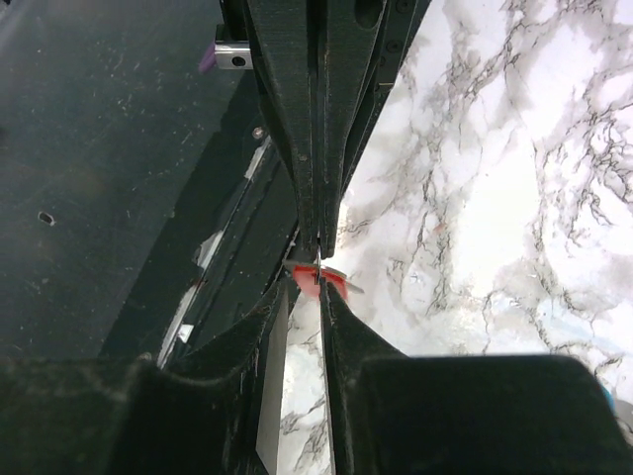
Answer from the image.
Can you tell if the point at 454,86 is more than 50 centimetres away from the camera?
nope
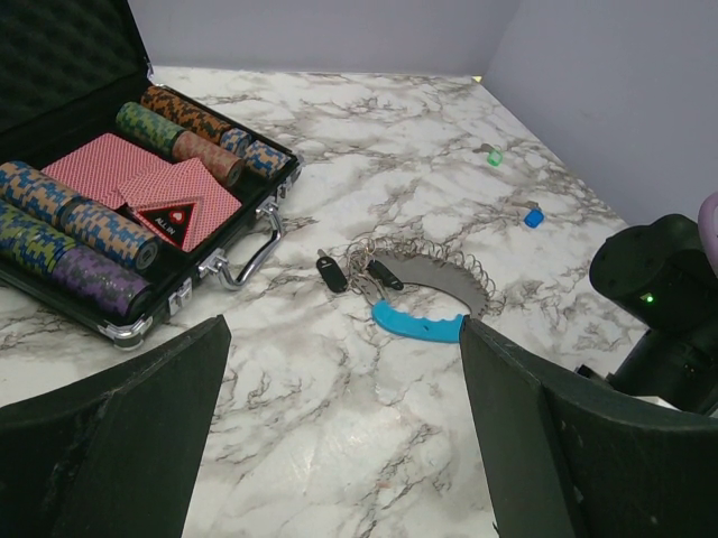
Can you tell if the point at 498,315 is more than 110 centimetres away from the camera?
nope
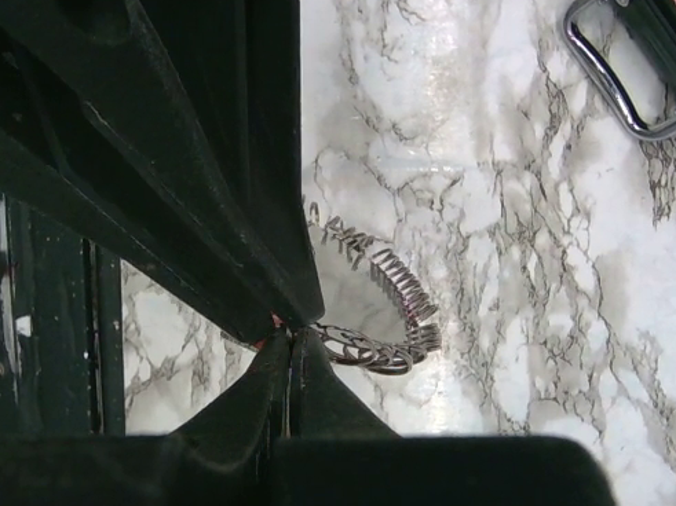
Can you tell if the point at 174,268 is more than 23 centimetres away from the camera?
nope
